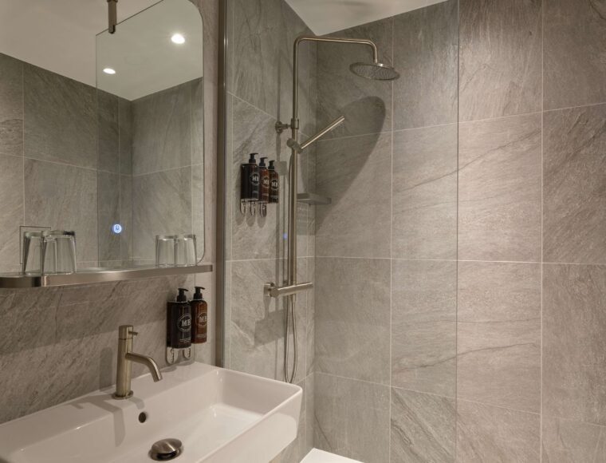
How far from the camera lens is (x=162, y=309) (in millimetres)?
1204

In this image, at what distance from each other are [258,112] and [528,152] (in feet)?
4.06

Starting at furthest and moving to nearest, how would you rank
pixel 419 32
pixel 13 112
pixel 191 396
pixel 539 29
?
pixel 539 29 > pixel 419 32 > pixel 191 396 > pixel 13 112

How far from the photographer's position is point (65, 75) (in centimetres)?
93

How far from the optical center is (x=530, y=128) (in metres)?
1.72

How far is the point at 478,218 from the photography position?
1.80 metres

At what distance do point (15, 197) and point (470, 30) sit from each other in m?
1.98

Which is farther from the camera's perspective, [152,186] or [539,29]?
[539,29]

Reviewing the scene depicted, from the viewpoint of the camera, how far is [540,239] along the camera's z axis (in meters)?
1.70

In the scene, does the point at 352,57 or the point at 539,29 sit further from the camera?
the point at 539,29

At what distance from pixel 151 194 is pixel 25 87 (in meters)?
0.42

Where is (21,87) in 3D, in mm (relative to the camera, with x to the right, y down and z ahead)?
(-624, -319, 833)

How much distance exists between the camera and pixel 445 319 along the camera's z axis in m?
1.42

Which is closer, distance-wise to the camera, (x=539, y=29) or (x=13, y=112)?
(x=13, y=112)

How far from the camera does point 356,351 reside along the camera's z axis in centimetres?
144

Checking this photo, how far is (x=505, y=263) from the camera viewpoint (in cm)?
175

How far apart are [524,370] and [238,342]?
1.29 m

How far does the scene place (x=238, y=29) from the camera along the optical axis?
1.43m

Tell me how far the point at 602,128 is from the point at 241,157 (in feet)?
5.03

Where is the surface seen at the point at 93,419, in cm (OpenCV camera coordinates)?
(-48, 43, 86)

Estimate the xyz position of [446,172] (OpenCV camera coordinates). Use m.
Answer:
(0.54, -0.22, 1.41)

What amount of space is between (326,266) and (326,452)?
0.75 m

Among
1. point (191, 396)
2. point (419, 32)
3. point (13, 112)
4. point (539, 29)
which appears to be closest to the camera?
point (13, 112)
